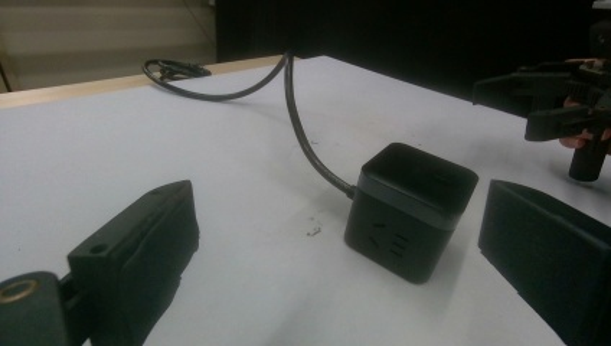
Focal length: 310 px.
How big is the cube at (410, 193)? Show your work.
Actual size: about 7.6 cm
Endpoints: (377, 261), (429, 155)
Apparent size = sqrt((429 - 377)^2 + (261 - 155)^2) = 118 px
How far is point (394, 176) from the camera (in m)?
0.18
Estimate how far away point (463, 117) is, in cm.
45.6
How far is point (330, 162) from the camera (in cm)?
29.7
